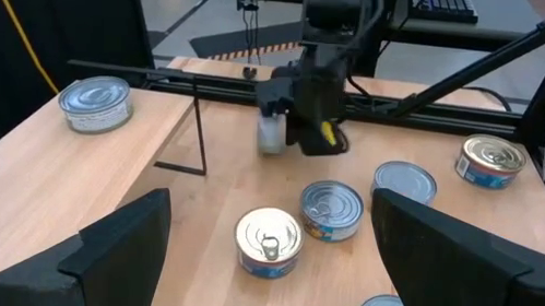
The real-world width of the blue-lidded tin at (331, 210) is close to 8 cm.
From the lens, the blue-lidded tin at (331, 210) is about 48 cm away.
